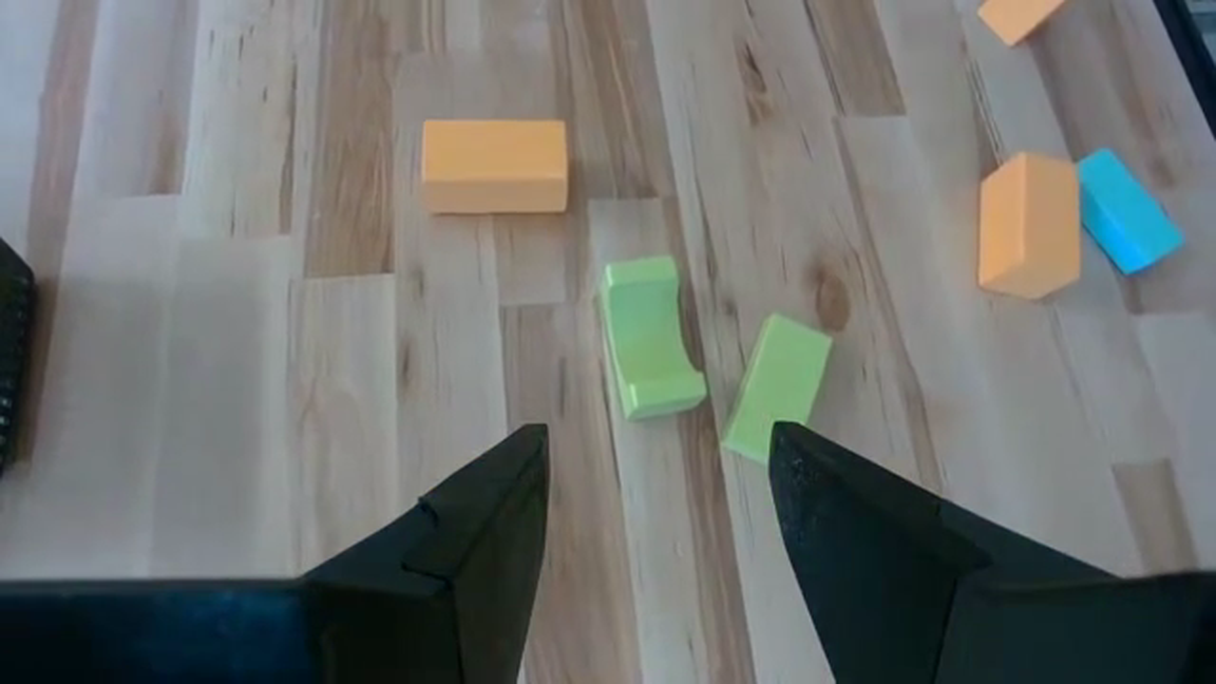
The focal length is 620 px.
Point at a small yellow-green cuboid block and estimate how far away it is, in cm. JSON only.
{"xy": [660, 382], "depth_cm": 23.8}
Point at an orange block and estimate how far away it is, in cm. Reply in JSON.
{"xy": [496, 162], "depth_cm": 25.9}
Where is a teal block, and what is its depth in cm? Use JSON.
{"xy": [1125, 219], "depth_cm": 30.4}
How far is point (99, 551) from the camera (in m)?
0.225
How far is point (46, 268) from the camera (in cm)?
25.3
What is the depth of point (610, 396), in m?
0.265
